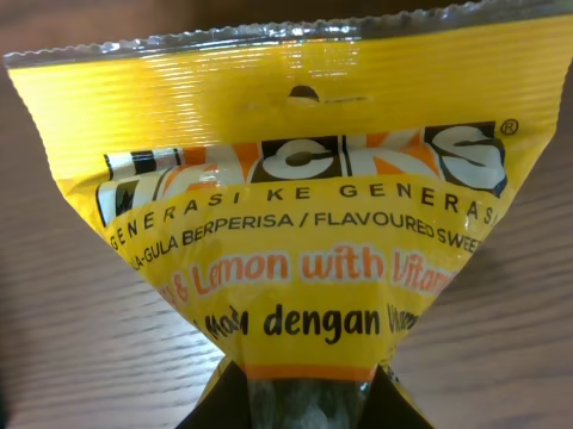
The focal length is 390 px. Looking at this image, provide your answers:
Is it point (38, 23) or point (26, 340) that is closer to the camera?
point (38, 23)

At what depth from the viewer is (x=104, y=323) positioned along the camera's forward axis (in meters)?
0.168

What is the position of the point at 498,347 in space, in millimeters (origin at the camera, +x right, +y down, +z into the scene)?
(87, 55, 155)

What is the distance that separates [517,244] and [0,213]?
0.684 feet

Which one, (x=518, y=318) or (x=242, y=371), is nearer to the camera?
(x=242, y=371)

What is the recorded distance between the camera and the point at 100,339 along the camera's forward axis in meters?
0.170

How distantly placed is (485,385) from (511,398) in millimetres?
13

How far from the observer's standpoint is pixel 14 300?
170 millimetres

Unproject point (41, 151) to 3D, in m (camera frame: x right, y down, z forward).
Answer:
(-0.097, -0.025, 0.156)

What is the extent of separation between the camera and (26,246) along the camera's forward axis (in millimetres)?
164

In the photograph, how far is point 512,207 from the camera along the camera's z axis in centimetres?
14.4

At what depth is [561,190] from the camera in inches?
5.56

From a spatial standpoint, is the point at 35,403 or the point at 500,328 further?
the point at 35,403

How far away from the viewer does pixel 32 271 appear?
0.546ft

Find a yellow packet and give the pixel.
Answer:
(305, 190)

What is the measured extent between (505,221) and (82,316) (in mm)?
178

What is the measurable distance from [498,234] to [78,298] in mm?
174

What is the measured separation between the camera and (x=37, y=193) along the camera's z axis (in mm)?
160
